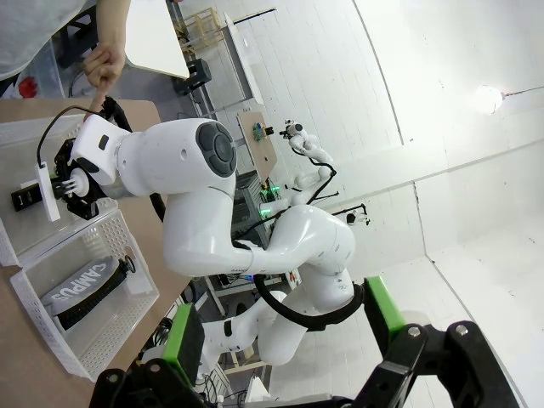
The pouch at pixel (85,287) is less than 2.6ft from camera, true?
yes
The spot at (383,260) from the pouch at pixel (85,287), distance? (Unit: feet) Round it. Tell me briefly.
About 15ft.
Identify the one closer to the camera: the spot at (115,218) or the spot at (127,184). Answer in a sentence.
It's the spot at (127,184).
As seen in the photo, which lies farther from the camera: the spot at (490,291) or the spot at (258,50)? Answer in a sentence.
The spot at (258,50) is more distant.
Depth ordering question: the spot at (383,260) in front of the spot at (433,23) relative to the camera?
no
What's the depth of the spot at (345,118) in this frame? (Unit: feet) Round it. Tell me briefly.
Approximately 12ft.
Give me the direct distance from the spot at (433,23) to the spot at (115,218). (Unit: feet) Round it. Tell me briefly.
Around 14ft.
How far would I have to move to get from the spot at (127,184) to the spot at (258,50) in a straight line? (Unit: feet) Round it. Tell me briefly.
Somewhere around 13ft.
